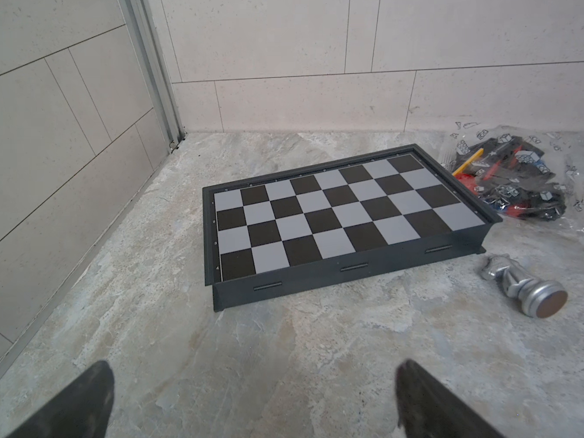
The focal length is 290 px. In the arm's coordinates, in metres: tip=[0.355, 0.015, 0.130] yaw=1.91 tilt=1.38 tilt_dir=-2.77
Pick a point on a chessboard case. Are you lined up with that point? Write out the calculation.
Chessboard case: pixel (459, 243)
Going straight down, the gripper lands: below the image
Gap right in the image ≈ 0.169 m
Gap up in the image ≈ 0.136 m
Image right, in the arm's axes = (cos(yaw), sin(yaw)) = (cos(1.91), sin(1.91)) = (-0.333, 0.943)
Image up, in the arm's axes = (-sin(yaw), cos(yaw)) = (-0.943, -0.333)
Move = gap right * image right + gap up * image up = 0.169 * (-0.333, 0.943) + 0.136 * (-0.943, -0.333) = (-0.185, 0.114) m
Target = tip + move = (0.355, 0.015) + (-0.185, 0.114) = (0.170, 0.129) m
Distance to move = sqrt((-0.185)^2 + 0.114^2) = 0.217 m
Lined up (within 0.02 m)? 0.217 >= 0.02, so no
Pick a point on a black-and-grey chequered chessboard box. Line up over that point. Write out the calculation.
Black-and-grey chequered chessboard box: pixel (355, 217)
Going straight down, the gripper lands: below the image
Gap right in the image ≈ 0.085 m
Gap up in the image ≈ 0.160 m
Image right, in the arm's axes = (cos(yaw), sin(yaw)) = (cos(1.91), sin(1.91)) = (-0.333, 0.943)
Image up, in the arm's axes = (-sin(yaw), cos(yaw)) = (-0.943, -0.333)
Move = gap right * image right + gap up * image up = 0.085 * (-0.333, 0.943) + 0.160 * (-0.943, -0.333) = (-0.179, 0.027) m
Target = tip + move = (0.355, 0.015) + (-0.179, 0.027) = (0.176, 0.042) m
Distance to move = sqrt((-0.179)^2 + 0.027^2) = 0.181 m
Lined up already (within 0.02 m)? 0.181 >= 0.02, so no
